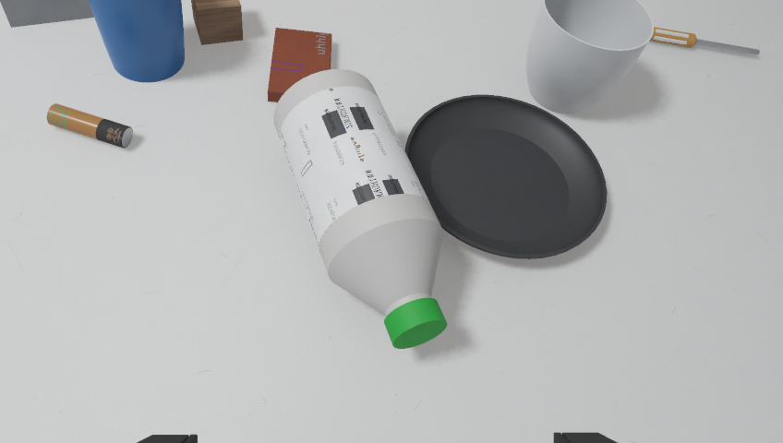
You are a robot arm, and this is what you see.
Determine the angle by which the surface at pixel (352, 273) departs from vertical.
18°
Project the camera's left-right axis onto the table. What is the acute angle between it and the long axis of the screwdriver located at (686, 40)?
3°
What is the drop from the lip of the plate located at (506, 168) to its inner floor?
14 mm
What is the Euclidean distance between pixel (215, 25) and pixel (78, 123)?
124 mm
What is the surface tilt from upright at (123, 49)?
4°
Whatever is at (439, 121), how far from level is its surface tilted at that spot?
35°
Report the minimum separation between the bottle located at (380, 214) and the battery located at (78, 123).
92 mm
